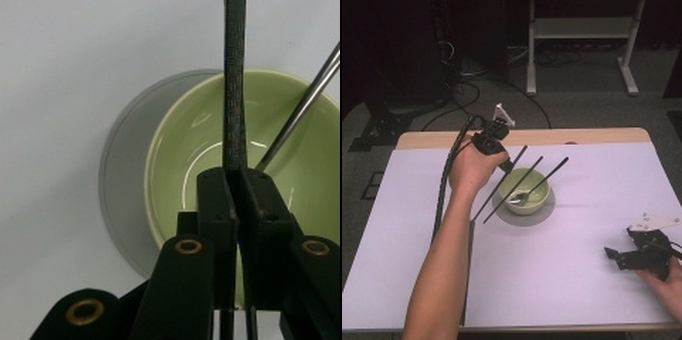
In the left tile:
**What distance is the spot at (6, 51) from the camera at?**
~225 mm.

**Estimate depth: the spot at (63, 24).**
~231 mm.

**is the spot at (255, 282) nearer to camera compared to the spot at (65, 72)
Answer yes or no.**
Yes.

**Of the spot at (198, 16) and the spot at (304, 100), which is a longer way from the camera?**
The spot at (198, 16).

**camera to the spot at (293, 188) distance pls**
~212 mm.

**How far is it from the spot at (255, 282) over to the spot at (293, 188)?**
~150 mm.

